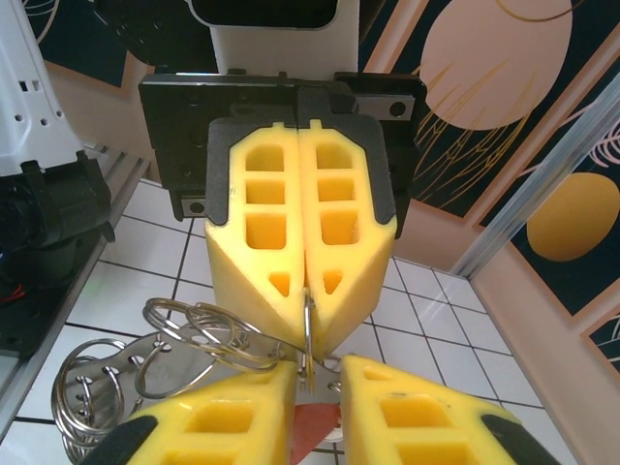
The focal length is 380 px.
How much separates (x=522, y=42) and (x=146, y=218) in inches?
26.13

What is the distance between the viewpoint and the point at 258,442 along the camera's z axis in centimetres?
5.7

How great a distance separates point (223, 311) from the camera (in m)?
0.105

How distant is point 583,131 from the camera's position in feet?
2.319

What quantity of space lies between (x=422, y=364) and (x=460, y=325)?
6.67 inches

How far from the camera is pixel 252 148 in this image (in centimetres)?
10.9

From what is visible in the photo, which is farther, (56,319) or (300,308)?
(56,319)

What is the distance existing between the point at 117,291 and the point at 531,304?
0.726 meters

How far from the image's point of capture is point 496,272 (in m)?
0.846

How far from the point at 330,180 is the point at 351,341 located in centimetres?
47.6

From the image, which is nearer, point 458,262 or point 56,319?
point 56,319

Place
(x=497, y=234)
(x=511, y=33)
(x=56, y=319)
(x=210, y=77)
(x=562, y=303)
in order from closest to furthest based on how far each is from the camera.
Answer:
(x=210, y=77), (x=56, y=319), (x=511, y=33), (x=562, y=303), (x=497, y=234)

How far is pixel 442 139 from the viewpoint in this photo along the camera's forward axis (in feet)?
2.340

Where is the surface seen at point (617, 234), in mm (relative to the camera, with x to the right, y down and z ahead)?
(513, -3, 631)

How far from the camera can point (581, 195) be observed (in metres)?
0.709

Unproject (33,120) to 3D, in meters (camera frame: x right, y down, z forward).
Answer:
(-0.229, -0.096, 0.314)

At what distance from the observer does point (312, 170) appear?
10.6 cm

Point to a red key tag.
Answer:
(316, 431)
